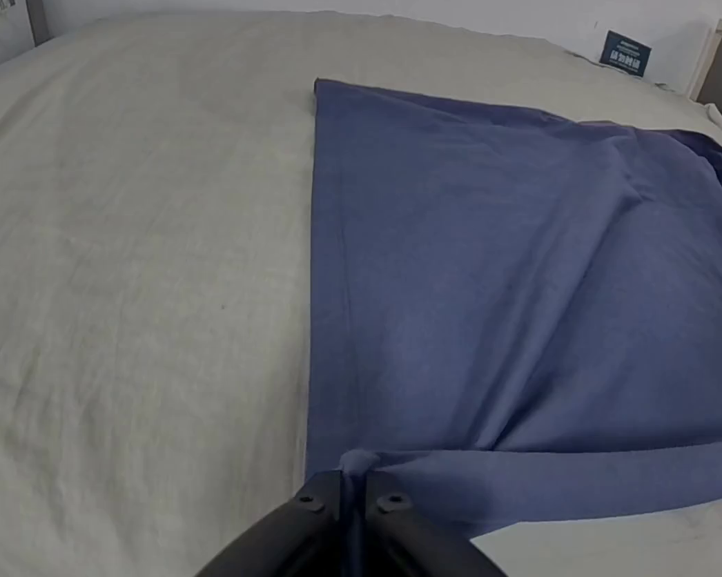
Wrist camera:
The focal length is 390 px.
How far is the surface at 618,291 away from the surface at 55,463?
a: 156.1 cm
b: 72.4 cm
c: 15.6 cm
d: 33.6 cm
d: 33.6 cm

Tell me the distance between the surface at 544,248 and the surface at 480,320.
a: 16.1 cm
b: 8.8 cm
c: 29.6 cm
b: 8.8 cm

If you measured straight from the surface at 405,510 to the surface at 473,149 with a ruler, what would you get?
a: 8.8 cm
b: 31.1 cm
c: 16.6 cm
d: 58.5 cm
b: 31.1 cm

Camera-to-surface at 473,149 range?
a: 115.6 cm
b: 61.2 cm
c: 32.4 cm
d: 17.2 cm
c: 32.4 cm

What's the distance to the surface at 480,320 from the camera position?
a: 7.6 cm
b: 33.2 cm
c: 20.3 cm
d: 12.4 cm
c: 20.3 cm

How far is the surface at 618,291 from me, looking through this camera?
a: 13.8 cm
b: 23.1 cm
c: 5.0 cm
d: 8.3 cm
b: 23.1 cm

